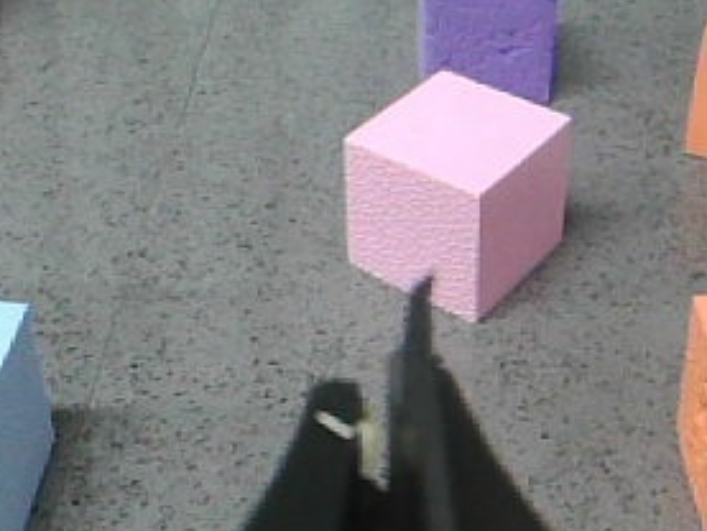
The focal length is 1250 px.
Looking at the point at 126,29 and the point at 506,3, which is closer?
the point at 506,3

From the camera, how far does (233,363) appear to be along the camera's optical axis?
1.482 feet

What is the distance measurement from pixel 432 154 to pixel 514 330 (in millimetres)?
71

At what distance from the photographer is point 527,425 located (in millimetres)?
425

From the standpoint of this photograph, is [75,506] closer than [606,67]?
Yes

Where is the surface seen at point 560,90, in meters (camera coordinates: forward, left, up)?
(0.588, -0.098, 0.082)

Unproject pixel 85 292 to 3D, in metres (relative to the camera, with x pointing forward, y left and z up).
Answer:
(0.485, 0.102, -0.010)

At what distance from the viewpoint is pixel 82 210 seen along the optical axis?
525 mm

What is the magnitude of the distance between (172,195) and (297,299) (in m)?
0.09

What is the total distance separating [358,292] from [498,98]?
0.298 feet

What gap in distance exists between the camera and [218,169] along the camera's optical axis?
54.4 cm

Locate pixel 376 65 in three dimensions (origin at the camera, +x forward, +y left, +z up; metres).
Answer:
(0.610, -0.011, 0.098)

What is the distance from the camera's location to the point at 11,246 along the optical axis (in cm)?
50.7

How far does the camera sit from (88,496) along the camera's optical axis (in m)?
0.41

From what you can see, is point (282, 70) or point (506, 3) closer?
point (506, 3)

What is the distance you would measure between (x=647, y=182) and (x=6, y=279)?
263mm

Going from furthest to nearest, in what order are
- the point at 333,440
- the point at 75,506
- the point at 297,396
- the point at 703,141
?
the point at 703,141 > the point at 297,396 > the point at 75,506 > the point at 333,440

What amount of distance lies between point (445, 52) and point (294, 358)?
0.18m

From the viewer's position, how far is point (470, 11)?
54.3 centimetres

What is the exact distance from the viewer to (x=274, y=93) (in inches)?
23.36

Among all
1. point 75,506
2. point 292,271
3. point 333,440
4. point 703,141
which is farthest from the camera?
point 703,141

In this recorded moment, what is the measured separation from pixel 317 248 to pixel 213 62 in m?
0.16

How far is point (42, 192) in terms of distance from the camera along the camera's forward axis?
0.54 meters
